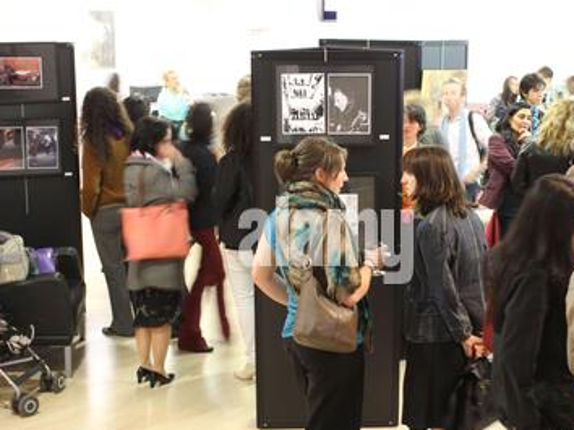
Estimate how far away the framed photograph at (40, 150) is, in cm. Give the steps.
Edges: (42, 125), (42, 170)
Actual size ~ 29.4 cm
Size in pixels = 170 - 125 = 45 px
Focal length ~ 970 px
Distance from the camera = focal length * actual size / size in pixels = 970 * 29.4 / 45 = 633.7 cm
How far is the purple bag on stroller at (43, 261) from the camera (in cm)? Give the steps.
Edges: (29, 261), (55, 261)
Actual size ~ 15.5 cm
Size in pixels = 55 - 29 = 26 px
Distance from the camera = focal length * actual size / size in pixels = 970 * 15.5 / 26 = 578.3 cm
